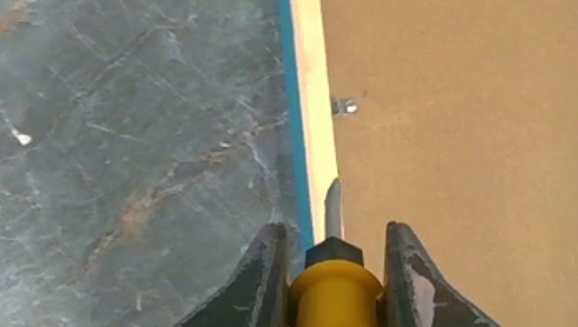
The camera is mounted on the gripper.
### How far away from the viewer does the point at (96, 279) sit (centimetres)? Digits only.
31.6

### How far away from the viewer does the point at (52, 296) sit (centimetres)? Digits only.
31.0

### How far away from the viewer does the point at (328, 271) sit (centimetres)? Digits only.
11.3

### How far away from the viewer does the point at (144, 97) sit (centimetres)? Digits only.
32.9

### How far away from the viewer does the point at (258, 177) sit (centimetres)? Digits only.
33.9

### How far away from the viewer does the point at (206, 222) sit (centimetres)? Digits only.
33.0

